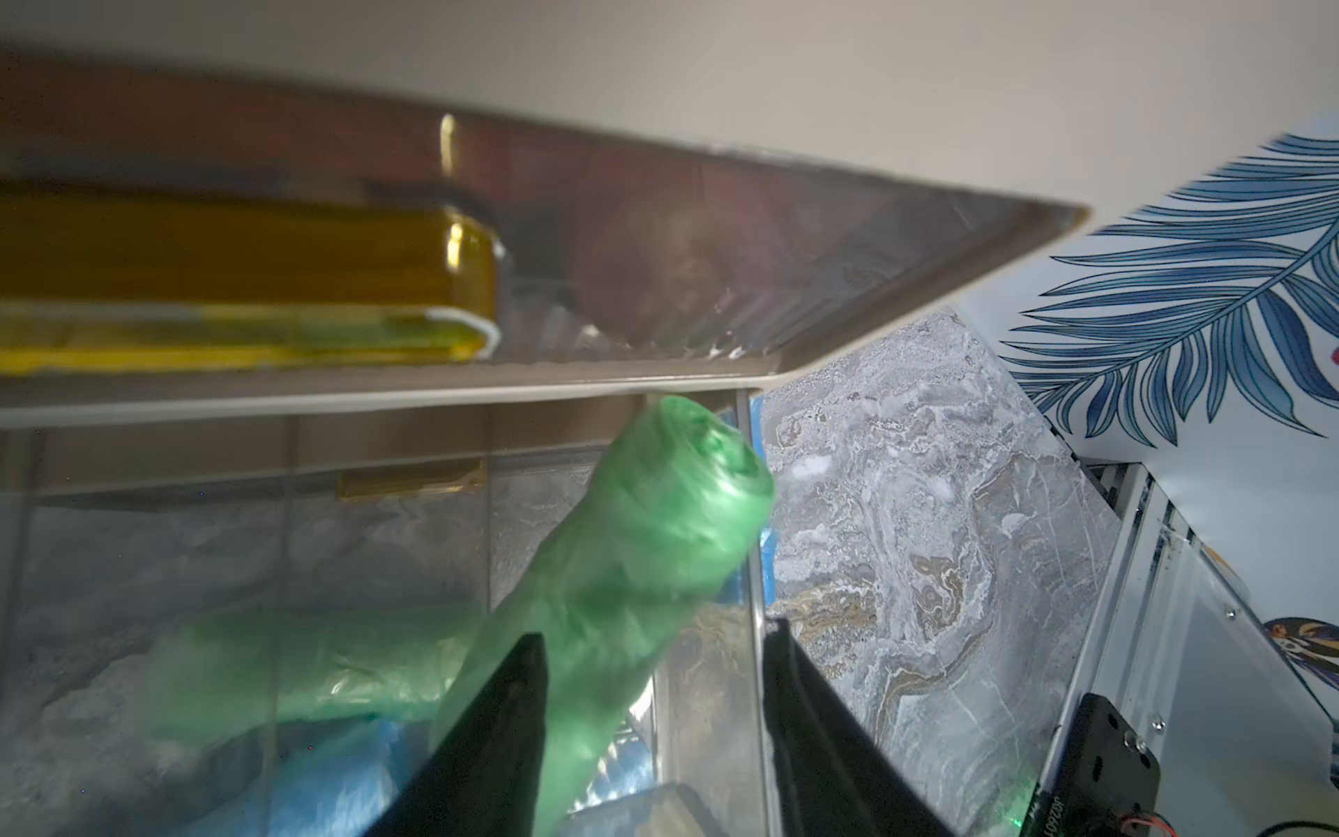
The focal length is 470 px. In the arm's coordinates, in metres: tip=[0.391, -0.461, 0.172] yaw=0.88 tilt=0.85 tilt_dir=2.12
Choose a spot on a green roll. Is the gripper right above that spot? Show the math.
Green roll: at (374, 660)
Going straight down, the gripper lands at: (652, 656)
Error right in the picture ≈ -0.070 m
Error up in the picture ≈ -0.015 m
Picture right, in the arm's axes = (cos(yaw), sin(yaw)) = (cos(0.88), sin(0.88)) = (0.637, 0.771)
Picture up, in the arm's axes = (-sin(yaw), cos(yaw)) = (-0.771, 0.637)
Move = error right × picture right + error up × picture up = -0.070 × (0.637, 0.771) + (-0.015) × (-0.771, 0.637) = (-0.033, -0.064) m
New position = tip + move = (0.391, -0.461) + (-0.033, -0.064) = (0.358, -0.525) m
Distance to move = √((-0.033)² + (-0.064)²) = 0.072 m
Lined up (within 0.02 m)? 0.072 ≥ 0.02, so no
